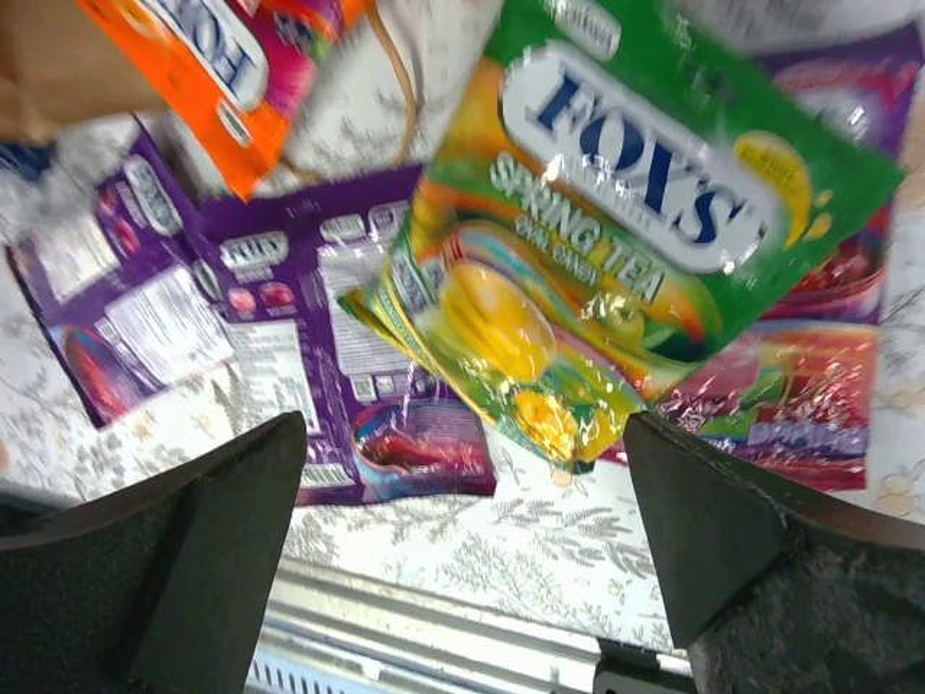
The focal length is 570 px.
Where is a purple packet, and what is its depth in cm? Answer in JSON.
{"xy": [393, 434], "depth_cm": 28.3}
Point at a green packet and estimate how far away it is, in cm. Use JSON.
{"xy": [625, 195], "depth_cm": 19.0}
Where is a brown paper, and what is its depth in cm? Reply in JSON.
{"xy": [65, 75], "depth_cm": 28.1}
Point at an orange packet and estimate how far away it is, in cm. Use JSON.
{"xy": [233, 64], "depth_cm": 25.6}
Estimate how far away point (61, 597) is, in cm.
6.1
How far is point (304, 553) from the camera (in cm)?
37.0
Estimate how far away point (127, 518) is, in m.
0.08
